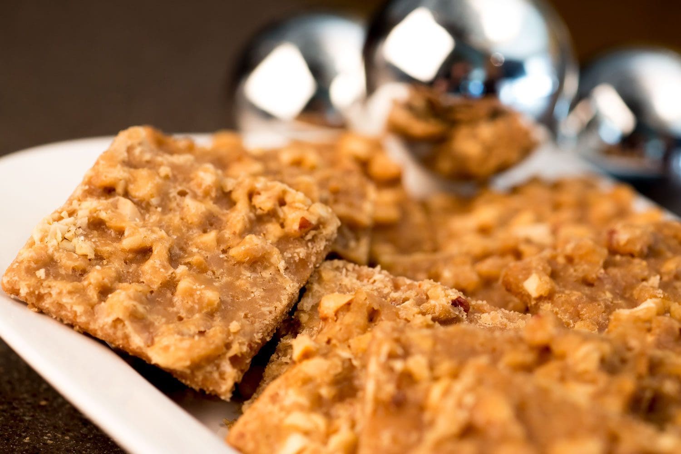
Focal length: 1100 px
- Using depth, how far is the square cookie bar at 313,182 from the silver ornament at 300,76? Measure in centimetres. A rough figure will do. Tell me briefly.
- Approximately 11 centimetres.
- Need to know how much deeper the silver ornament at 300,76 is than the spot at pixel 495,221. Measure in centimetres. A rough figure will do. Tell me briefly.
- 6 centimetres, approximately.
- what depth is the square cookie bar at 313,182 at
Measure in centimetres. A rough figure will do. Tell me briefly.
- The square cookie bar at 313,182 sits about 31 centimetres away.
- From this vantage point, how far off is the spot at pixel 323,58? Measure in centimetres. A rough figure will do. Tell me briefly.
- Estimated at 42 centimetres.
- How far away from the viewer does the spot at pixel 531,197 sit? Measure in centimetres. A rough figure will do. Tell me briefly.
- The spot at pixel 531,197 sits about 37 centimetres away.
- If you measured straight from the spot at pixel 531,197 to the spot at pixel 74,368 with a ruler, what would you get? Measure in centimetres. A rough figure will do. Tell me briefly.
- approx 17 centimetres
